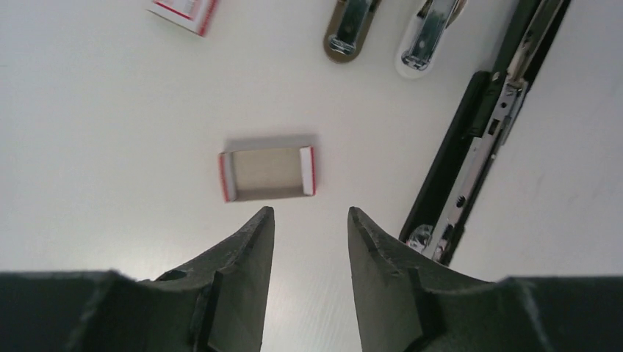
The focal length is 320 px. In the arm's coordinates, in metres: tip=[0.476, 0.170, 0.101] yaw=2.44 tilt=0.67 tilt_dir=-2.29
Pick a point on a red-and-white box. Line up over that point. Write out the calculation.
Red-and-white box: at (189, 18)
Spot straight below the gripper: (309, 172)
Error right in the image ≈ -0.079 m
Error up in the image ≈ 0.106 m
Image right, in the arm's axes = (cos(yaw), sin(yaw)) = (cos(2.44), sin(2.44)) = (-0.764, 0.645)
Image up, in the arm's axes = (-sin(yaw), cos(yaw)) = (-0.645, -0.764)
Move = error right × image right + error up × image up = -0.079 × (-0.764, 0.645) + 0.106 × (-0.645, -0.764) = (-0.008, -0.132) m
New position = tip + move = (0.476, 0.170) + (-0.008, -0.132) = (0.468, 0.038) m
Length of the move = √((-0.008)² + (-0.132)²) = 0.132 m
Lined up before the move (within 0.02 m)? 0.132 ≥ 0.02, so no
